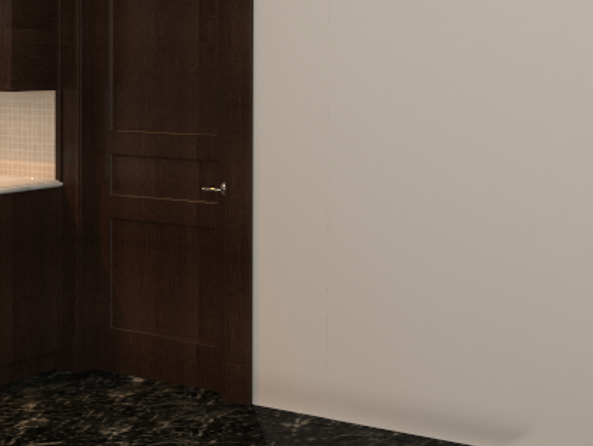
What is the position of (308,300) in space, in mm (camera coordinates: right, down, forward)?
(54, 320, 5408)

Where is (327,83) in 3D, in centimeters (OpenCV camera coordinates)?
(13, -58, 523)

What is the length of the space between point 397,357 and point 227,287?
2.90ft

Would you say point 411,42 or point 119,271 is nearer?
point 411,42

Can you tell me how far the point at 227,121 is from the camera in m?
5.54

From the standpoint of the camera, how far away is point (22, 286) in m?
6.03

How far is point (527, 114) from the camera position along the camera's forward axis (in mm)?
4726

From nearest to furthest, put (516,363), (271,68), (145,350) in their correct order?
1. (516,363)
2. (271,68)
3. (145,350)

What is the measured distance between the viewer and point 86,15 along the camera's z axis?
600 cm

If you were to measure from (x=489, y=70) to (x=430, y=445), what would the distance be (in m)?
1.48

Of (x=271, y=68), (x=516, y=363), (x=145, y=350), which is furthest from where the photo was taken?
(x=145, y=350)

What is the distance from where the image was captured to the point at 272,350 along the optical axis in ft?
18.2

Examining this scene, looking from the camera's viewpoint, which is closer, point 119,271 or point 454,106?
point 454,106

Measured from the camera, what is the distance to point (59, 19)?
603 cm

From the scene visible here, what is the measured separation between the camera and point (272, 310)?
18.1 feet

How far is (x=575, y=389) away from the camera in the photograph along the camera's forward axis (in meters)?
4.75

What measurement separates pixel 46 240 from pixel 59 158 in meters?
0.39

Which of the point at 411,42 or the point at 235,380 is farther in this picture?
the point at 235,380

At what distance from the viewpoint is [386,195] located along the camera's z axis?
16.8ft

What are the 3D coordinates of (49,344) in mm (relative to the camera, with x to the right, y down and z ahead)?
(-1167, 566, 6206)

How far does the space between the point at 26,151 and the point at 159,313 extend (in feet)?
3.47

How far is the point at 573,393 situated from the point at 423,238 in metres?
0.83

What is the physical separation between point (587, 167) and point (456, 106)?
0.59 meters
